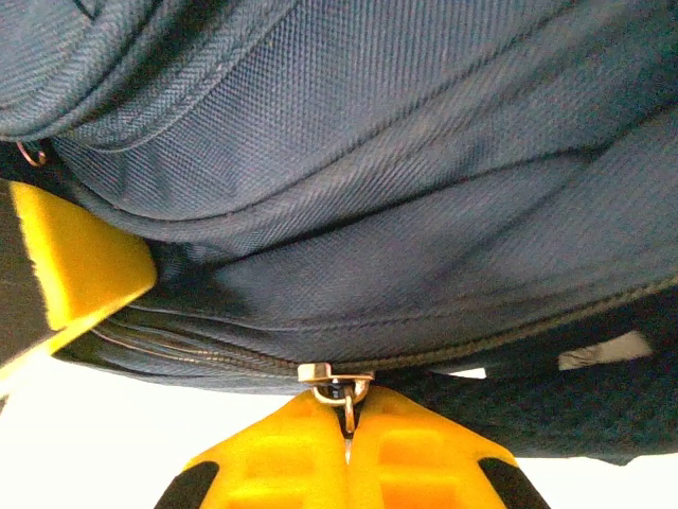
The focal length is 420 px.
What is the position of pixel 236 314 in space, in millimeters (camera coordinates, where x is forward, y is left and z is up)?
(92, 23, -13)

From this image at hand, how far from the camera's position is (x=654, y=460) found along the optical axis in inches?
5.00

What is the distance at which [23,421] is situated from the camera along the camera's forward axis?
0.188 metres

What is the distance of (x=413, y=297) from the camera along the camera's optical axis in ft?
0.263

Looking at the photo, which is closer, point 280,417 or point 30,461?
point 280,417

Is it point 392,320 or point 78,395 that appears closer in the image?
point 392,320

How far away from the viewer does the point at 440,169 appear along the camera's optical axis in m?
0.067

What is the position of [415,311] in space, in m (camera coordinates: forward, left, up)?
(0.081, -0.014, -0.011)

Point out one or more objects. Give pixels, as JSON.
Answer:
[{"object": "yellow block", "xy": [75, 266]}]

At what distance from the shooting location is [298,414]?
0.078 m

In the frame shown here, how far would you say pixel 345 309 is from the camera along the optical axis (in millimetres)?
82

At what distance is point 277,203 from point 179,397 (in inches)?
5.00

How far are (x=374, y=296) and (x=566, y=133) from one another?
0.043 m

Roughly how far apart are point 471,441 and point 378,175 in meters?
0.046

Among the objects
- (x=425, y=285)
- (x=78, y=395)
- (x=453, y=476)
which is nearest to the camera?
(x=453, y=476)

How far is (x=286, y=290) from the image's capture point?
0.086 metres

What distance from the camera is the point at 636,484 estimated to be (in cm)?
12.8

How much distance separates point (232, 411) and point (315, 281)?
10.4cm
